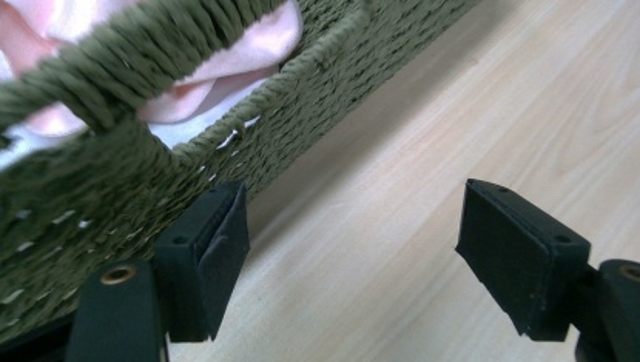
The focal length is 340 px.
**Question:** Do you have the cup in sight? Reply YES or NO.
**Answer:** NO.

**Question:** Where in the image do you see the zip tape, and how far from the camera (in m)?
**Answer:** I can't tell, because I don't see any zip tape.

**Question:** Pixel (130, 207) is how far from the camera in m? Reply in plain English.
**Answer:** I'd estimate 0.102 meters.

